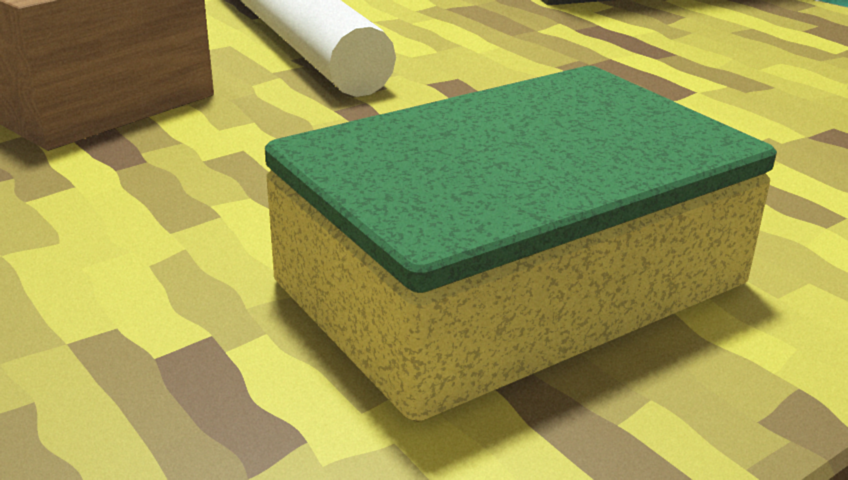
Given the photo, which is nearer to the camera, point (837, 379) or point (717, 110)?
point (837, 379)

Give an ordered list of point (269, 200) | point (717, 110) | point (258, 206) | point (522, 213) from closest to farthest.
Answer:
1. point (522, 213)
2. point (269, 200)
3. point (258, 206)
4. point (717, 110)

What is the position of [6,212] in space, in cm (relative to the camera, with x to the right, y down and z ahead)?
(-11.3, -0.7, 25.9)

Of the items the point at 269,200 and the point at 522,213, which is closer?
the point at 522,213

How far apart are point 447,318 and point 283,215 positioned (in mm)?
54

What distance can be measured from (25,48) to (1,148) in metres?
0.036

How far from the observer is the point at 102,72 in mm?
297

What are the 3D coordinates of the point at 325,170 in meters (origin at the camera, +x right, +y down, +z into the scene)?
(-0.021, -0.015, 0.201)

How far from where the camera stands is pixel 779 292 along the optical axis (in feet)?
0.760

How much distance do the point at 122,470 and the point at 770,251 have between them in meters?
0.167

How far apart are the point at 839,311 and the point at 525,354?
83mm

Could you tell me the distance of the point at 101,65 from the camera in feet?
0.971

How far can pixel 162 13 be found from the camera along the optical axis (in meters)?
0.306

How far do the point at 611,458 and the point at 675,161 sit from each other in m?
0.067

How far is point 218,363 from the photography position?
0.669ft

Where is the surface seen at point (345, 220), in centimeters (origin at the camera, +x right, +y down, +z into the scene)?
(-1.5, -0.4, 18.6)

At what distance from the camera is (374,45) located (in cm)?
32.6

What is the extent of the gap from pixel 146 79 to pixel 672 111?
17.0 cm

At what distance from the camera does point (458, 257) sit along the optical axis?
0.173 metres

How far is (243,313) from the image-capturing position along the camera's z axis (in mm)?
220

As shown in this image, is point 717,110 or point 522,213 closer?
point 522,213

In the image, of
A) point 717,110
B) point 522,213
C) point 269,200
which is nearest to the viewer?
point 522,213

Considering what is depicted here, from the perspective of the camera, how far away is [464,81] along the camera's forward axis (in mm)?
350
